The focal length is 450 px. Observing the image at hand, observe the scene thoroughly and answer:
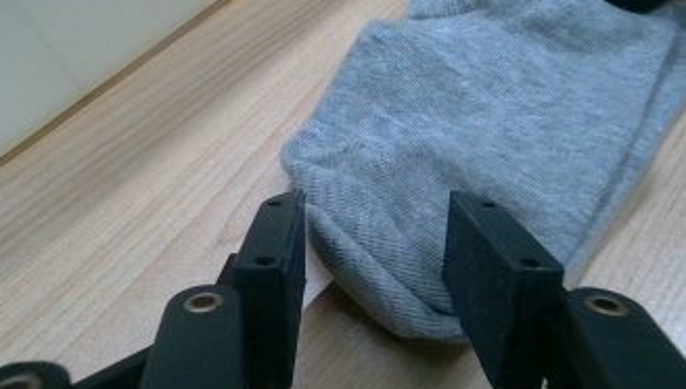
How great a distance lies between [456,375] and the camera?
10.1 centimetres

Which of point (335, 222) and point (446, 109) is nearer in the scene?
point (335, 222)

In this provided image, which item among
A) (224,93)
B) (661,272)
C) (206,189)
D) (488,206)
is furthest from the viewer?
(224,93)

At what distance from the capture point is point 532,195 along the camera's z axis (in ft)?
0.339

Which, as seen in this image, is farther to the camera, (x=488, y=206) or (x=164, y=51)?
(x=164, y=51)

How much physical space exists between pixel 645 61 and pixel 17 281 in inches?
7.44

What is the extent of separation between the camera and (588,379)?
0.173 ft

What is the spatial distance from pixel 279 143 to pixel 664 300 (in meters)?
0.109

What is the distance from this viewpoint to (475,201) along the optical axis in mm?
86

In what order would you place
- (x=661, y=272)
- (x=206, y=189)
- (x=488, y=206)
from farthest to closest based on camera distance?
(x=206, y=189) > (x=661, y=272) > (x=488, y=206)

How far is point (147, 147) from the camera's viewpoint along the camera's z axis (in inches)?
5.79

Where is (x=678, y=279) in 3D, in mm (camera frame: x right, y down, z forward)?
(80, 20, 108)

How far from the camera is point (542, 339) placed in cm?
6.6

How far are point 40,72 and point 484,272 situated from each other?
145 millimetres

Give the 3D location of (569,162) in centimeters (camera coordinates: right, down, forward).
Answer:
(5.4, -0.8, 10.8)

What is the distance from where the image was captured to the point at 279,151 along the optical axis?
0.462 ft

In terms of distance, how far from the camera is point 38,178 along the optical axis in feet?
0.471

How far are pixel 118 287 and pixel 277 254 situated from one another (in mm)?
72

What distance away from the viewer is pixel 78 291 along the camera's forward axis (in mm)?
120

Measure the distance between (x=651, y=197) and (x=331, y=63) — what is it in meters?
0.105

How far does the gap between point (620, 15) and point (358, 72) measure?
0.081 m

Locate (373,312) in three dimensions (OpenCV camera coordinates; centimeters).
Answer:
(0.7, 2.7, 10.2)

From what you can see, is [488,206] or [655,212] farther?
[655,212]
